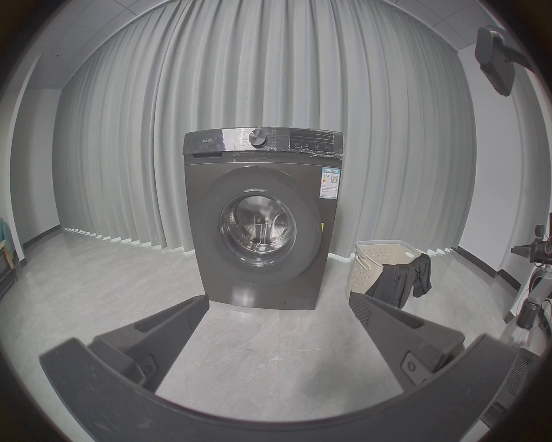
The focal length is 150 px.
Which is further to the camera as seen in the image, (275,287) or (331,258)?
(331,258)

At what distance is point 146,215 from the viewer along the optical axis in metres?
1.093

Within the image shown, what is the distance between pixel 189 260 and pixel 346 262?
1314 millimetres

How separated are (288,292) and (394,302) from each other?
52.3cm

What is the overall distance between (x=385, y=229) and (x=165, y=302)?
171.4 cm

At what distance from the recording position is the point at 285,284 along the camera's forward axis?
25.69 inches

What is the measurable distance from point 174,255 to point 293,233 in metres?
1.157

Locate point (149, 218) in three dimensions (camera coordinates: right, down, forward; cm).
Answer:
(-115.3, -1.8, 111.1)

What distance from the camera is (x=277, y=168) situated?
1.624ft

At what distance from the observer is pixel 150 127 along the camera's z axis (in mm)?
846

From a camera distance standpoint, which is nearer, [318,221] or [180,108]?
[318,221]

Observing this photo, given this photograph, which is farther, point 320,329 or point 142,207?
point 142,207

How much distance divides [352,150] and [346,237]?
0.695 metres

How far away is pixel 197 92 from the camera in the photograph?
0.796 m

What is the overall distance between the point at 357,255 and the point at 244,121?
1.082 meters

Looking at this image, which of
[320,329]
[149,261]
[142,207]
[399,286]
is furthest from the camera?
[142,207]

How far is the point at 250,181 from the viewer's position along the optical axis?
1.599ft

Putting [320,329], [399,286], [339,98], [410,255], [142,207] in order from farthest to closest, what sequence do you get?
[142,207] → [339,98] → [410,255] → [320,329] → [399,286]

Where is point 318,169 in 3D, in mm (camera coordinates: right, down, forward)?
(149, -174, 490)

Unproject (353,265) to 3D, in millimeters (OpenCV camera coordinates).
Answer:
(432, 248, 755)

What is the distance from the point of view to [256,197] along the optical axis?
559mm

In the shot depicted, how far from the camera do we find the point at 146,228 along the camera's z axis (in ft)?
3.897

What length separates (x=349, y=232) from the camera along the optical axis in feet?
3.742
